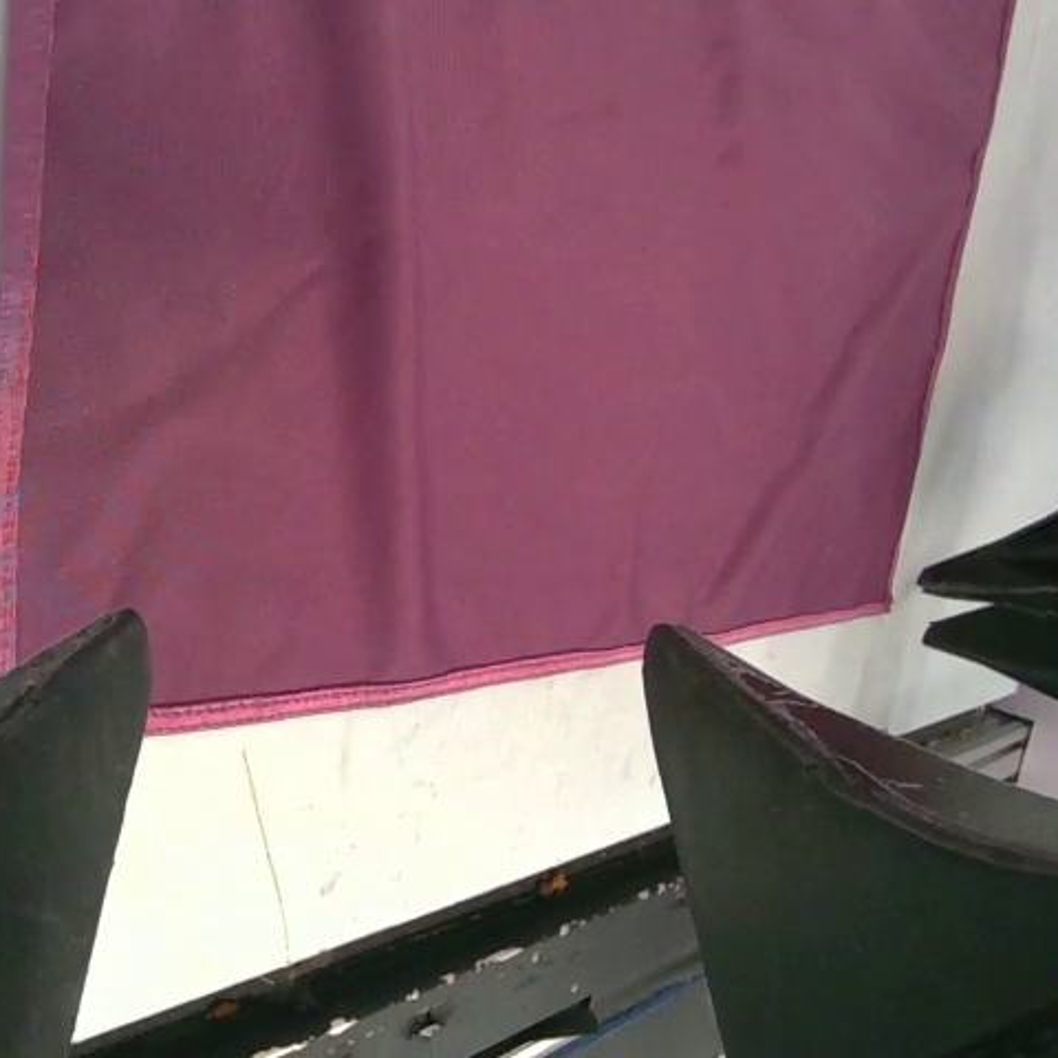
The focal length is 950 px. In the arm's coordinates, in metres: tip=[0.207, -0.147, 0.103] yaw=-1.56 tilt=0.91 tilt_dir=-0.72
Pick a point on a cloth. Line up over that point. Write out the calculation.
Cloth: pixel (474, 274)
Where the gripper would land: (124, 533)
Gap right in the image ≈ 0.112 m
Gap up in the image ≈ 0.059 m
Image right, in the arm's axes = (cos(yaw), sin(yaw)) = (cos(-1.56), sin(-1.56)) = (0.011, -1.000)
Image up, in the arm's axes = (-sin(yaw), cos(yaw)) = (1.000, 0.011)
Move = gap right * image right + gap up * image up = 0.112 * (0.011, -1.000) + 0.059 * (1.000, 0.011) = (0.060, -0.111) m
New position = tip + move = (0.207, -0.147) + (0.060, -0.111) = (0.267, -0.258) m
Length of the move = sqrt(0.060^2 + (-0.111)^2) = 0.126 m
Lined up already (within 0.02 m)? 0.126 >= 0.02, so no
